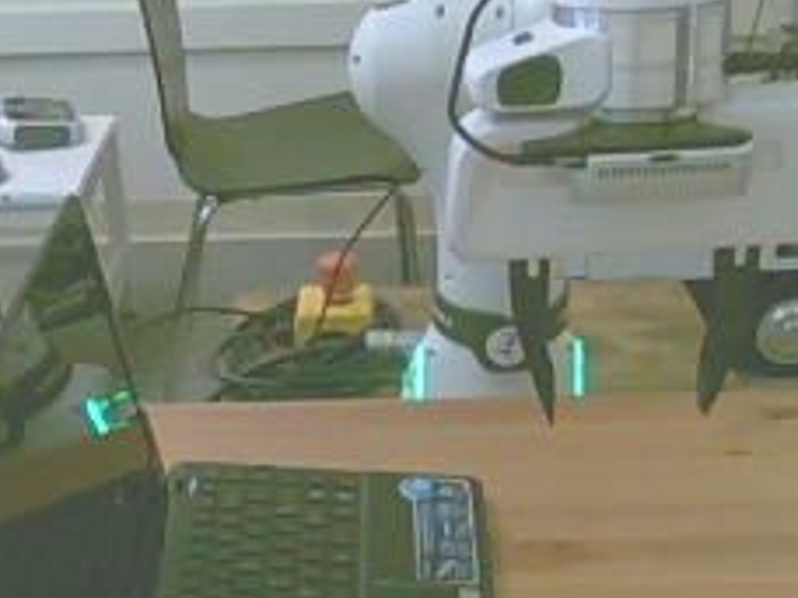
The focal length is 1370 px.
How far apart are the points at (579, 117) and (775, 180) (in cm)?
10.6
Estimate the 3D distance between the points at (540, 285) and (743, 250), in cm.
10.5
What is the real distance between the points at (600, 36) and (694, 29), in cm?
4.3
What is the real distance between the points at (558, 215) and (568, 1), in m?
0.104
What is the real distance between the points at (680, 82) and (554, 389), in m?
0.178
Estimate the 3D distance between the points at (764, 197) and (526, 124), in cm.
12.9
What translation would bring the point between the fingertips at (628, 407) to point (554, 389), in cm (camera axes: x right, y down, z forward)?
-4.4, -0.9, -1.5
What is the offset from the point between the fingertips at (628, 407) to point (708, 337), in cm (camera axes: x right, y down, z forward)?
3.6, -3.5, -3.1
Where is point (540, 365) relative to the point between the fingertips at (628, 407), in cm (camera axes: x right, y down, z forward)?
-5.3, -2.1, -2.1
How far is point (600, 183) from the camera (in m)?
0.690
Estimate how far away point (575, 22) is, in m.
0.647
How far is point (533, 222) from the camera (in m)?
0.700
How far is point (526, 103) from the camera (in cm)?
65.9
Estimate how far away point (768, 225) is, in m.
0.697
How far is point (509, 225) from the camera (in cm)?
70.2
